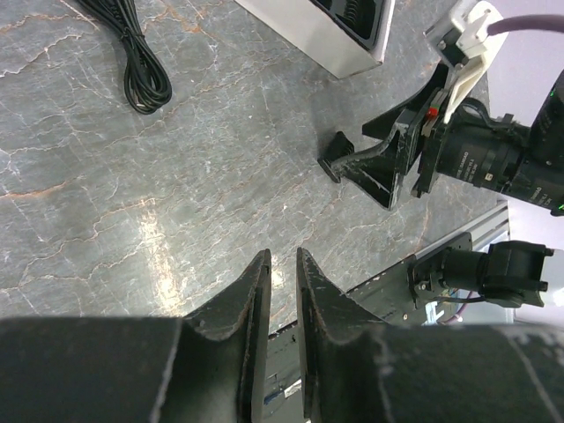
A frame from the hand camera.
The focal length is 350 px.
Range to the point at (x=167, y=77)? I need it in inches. Roughly 10.6 in.
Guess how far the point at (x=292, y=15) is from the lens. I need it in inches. Roughly 12.6 in.
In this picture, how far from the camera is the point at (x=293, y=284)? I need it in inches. Roughly 14.7 in.
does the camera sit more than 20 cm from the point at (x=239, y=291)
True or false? False.
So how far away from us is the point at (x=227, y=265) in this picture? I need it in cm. Roughly 32.1 cm.
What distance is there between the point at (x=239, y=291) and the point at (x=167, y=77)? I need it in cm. Roughly 22.7 cm.
